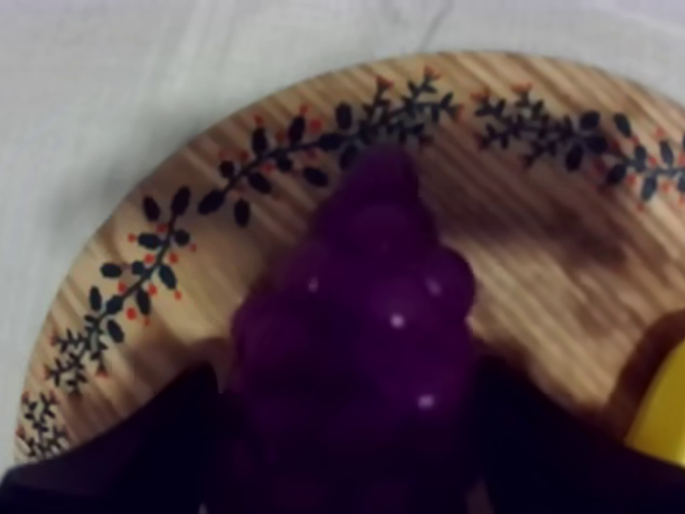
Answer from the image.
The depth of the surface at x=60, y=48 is 17.0 centimeters.
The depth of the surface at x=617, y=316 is 13.5 centimeters.
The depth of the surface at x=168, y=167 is 14.8 centimeters.
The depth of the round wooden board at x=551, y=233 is 13.7 centimeters.
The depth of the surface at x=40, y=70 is 17.1 centimeters.
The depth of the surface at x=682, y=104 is 13.8 centimeters.
